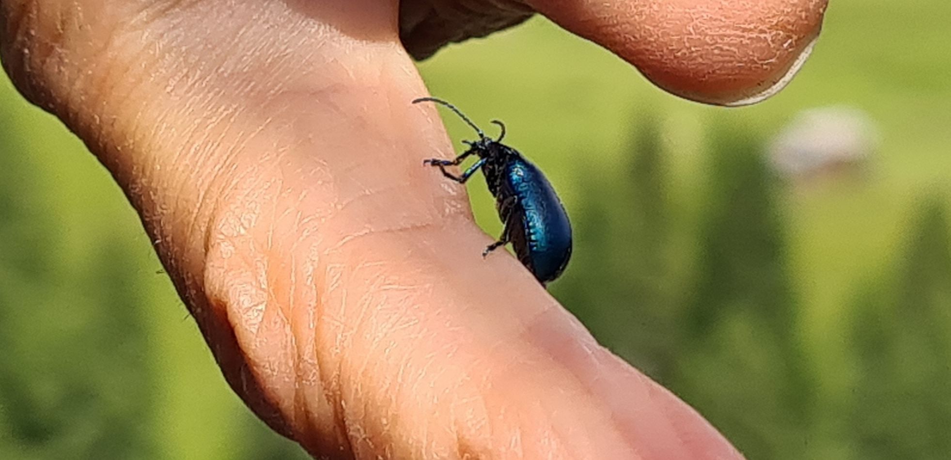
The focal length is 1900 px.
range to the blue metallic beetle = 11cm
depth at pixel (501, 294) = 9cm
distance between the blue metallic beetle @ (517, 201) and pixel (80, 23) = 3cm
